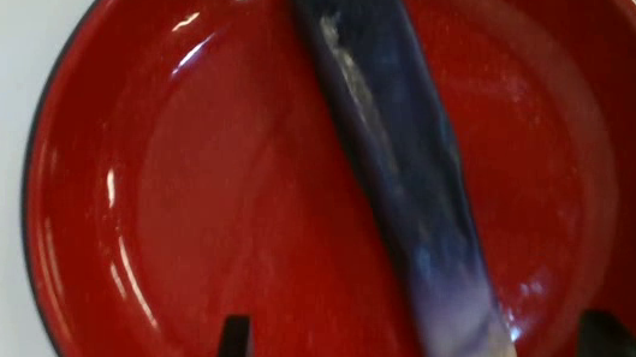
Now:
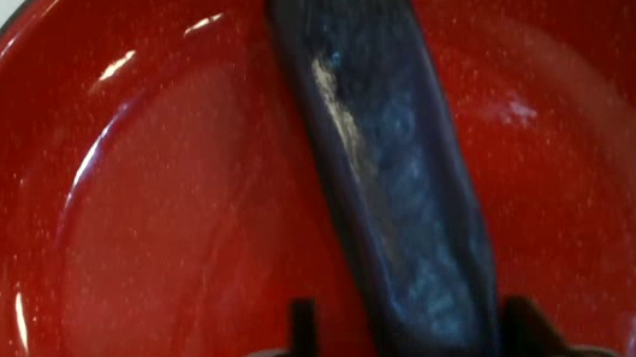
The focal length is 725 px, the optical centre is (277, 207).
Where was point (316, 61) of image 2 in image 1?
[323, 19]
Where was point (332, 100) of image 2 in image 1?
[335, 46]
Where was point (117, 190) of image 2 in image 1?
[175, 131]
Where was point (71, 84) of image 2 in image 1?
[138, 51]
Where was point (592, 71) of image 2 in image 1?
[536, 23]
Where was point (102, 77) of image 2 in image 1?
[161, 46]
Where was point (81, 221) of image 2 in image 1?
[149, 155]
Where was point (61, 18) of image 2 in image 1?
[131, 0]
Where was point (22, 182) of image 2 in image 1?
[104, 125]
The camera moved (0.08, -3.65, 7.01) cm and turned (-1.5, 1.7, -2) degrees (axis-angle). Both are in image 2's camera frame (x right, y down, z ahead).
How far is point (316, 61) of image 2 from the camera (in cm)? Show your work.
In image 1: (323, 19)
Lens distortion: small
With the camera's turn undone = (323, 19) rotated by (1.5, -1.7, 2) degrees = (309, 0)
Disparity in y = 0 - 61 = -61 px
Pixels from centre = 0 - 207 = -207 px
Depth = (focal length * move down - pixels from centre * move ahead) / disparity = (725 * (-3.65) - (-207) * 7.01) / (-61) = (-2646.25 - (-1451.07)) / (-61) = -1195.18 / (-61) = 19.6 cm
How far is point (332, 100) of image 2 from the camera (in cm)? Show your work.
In image 1: (335, 46)
Lens distortion: small
With the camera's turn undone = (335, 46) rotated by (1.5, -1.7, 2) degrees = (320, 28)
Disparity in y = 28 - 100 = -72 px
Pixels from centre = 28 - 207 = -179 px
Depth = (focal length * move down - pixels from centre * move ahead) / disparity = (725 * (-3.65) - (-179) * 7.01) / (-72) = (-2646.25 - (-1254.79)) / (-72) = -1391.46 / (-72) = 19.3 cm
